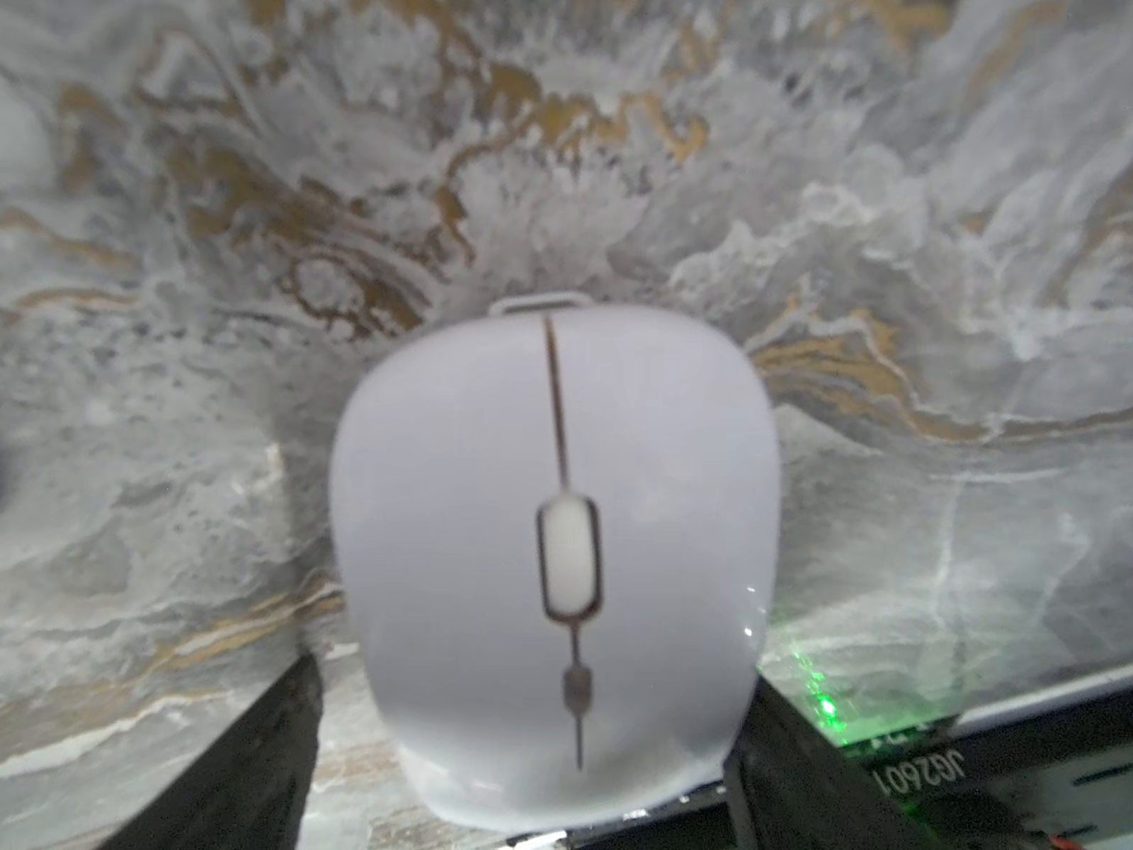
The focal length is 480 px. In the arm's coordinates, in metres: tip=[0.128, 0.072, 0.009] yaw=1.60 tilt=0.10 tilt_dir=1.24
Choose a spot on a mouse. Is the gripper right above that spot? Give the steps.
Mouse: pixel (556, 650)
Where the gripper would land: (524, 663)
Gap right in the image ≈ 0.004 m
Gap up in the image ≈ 0.028 m
Image right, in the arm's axes = (cos(yaw), sin(yaw)) = (cos(1.60), sin(1.60)) = (-0.029, 1.000)
Image up, in the arm's axes = (-sin(yaw), cos(yaw)) = (-1.000, -0.029)
Move = gap right * image right + gap up * image up = 0.004 * (-0.029, 1.000) + 0.028 * (-1.000, -0.029) = (-0.028, 0.003) m
New position = tip + move = (0.128, 0.072) + (-0.028, 0.003) = (0.100, 0.075) m
Length of the move = sqrt((-0.028)^2 + 0.003^2) = 0.028 m
Lined up (within 0.02 m)? 0.028 >= 0.02, so no
